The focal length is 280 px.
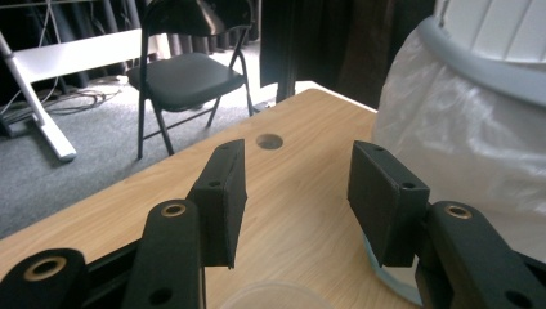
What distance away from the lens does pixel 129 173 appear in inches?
50.26

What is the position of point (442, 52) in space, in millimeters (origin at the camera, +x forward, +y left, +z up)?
(200, -122, 74)

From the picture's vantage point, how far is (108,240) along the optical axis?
1.120 feet

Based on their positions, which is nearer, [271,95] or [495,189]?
[495,189]

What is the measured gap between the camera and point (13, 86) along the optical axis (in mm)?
1466

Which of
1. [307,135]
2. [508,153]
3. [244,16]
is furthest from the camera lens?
[244,16]

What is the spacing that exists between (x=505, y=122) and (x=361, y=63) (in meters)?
1.392

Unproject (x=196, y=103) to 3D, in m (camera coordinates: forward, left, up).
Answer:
(1.006, 0.276, 0.185)

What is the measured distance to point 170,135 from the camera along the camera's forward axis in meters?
1.484

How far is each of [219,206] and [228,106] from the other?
1.731 m

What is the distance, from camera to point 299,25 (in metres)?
1.418

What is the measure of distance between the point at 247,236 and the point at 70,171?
4.182 feet

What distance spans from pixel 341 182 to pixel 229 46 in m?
2.326

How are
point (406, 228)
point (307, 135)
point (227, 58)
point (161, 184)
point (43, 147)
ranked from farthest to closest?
point (227, 58) > point (43, 147) > point (307, 135) > point (161, 184) > point (406, 228)

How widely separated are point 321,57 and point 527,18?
142.0 centimetres

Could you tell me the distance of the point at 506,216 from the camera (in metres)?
0.185

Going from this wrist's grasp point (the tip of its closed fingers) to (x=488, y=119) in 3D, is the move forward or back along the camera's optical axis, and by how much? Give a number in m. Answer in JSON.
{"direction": "forward", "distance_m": 0.049}

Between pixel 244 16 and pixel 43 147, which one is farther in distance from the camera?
pixel 43 147

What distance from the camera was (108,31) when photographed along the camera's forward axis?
5.571 ft

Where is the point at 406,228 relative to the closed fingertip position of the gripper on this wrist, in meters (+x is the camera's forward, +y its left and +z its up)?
(-0.036, -0.026, -0.018)

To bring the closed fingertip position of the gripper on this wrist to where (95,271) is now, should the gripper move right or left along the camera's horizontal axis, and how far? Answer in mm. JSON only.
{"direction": "left", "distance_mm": 47}

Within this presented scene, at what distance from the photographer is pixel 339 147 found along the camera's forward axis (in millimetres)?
511

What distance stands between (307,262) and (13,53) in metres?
1.685

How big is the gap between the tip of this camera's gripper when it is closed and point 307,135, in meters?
0.428

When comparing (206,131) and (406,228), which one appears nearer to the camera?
(406,228)

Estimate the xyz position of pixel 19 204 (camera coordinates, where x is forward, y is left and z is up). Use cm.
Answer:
(111.8, 102.0, -19.7)

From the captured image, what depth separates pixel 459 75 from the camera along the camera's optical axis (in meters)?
0.180
